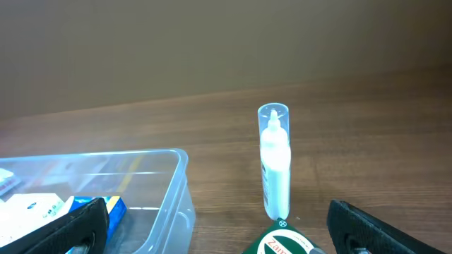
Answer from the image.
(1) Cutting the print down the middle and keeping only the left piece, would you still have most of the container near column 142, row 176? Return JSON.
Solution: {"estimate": "yes"}
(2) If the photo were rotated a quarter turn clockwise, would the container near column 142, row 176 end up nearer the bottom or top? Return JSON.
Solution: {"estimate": "top"}
